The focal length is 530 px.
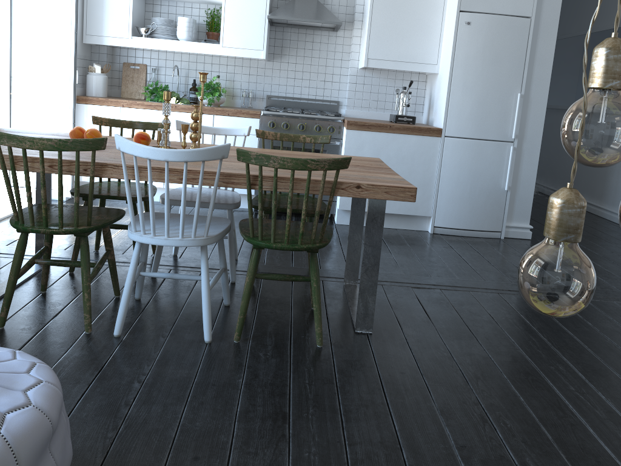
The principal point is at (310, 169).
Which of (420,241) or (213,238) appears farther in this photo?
(420,241)

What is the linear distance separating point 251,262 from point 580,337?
1.67 metres

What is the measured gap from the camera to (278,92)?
201 inches

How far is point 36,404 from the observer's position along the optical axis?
3.80ft

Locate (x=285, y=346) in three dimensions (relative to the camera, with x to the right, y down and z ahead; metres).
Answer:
(-0.11, 0.75, 2.27)

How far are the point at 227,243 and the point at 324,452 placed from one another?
2.19 metres

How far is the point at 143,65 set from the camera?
501 centimetres

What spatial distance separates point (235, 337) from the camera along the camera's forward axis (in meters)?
2.25

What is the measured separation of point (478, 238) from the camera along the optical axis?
4.44 meters

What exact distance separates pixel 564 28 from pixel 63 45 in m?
10.8

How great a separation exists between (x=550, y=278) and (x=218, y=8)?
15.9 ft

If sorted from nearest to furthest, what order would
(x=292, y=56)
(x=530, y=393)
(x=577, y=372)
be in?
(x=530, y=393)
(x=577, y=372)
(x=292, y=56)

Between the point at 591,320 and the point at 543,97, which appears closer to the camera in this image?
the point at 591,320

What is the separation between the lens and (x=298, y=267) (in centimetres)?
330

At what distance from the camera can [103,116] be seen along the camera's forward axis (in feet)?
15.0

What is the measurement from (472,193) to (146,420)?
3.34 metres

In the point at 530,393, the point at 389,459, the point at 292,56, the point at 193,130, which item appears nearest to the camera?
the point at 389,459

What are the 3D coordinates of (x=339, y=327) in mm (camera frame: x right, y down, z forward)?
(137, 739, 2489)

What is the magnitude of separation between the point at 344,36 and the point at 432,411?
12.4 feet

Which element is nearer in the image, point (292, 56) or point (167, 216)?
point (167, 216)

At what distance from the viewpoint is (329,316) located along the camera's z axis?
2606mm

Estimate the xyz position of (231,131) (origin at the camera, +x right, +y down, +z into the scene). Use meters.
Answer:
(-0.49, -0.23, 3.28)

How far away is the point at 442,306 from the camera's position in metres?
2.87
